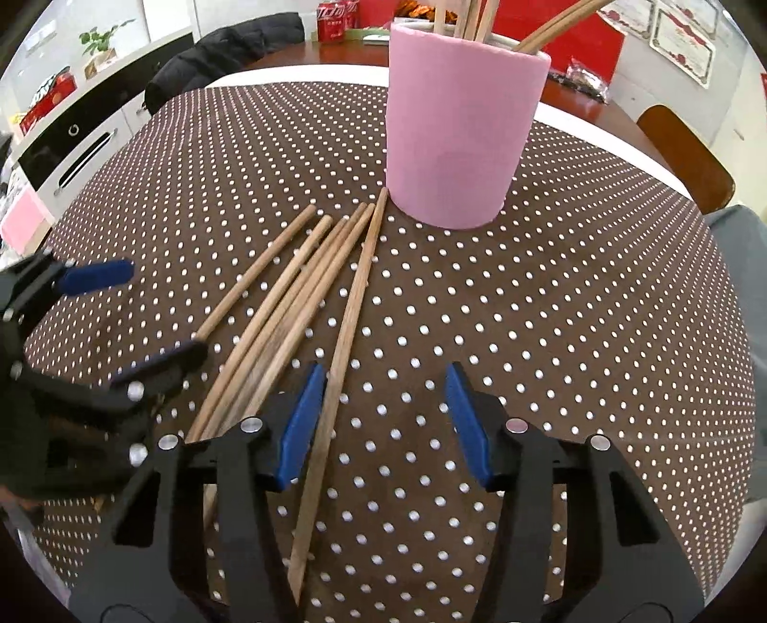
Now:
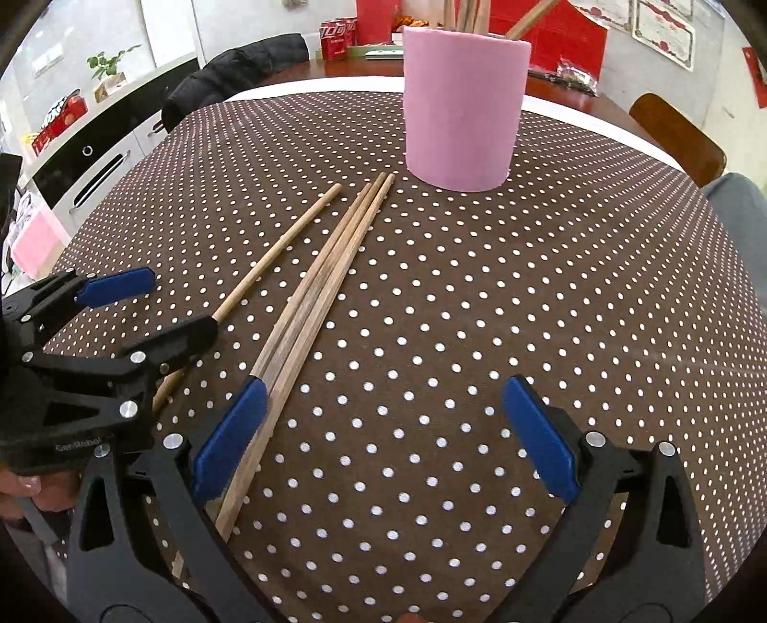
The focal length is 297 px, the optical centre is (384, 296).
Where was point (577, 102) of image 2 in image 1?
[584, 107]
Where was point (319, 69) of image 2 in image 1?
[314, 51]
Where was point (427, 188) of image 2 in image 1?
[406, 221]
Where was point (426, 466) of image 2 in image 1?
[373, 542]
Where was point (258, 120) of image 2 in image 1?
[235, 113]
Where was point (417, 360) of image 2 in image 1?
[371, 440]
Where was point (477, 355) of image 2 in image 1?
[436, 438]
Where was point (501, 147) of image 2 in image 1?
[497, 178]
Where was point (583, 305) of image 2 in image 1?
[563, 379]
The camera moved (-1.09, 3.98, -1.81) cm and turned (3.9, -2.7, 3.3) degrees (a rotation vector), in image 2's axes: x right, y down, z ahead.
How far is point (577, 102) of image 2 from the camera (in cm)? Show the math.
Same point in image 1: (584, 107)
Lens distortion: too large to triangulate
Depth ≈ 37.8 cm
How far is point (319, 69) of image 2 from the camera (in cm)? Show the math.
Same point in image 1: (314, 51)
Lens distortion: too large to triangulate
Depth ≈ 48.2 cm
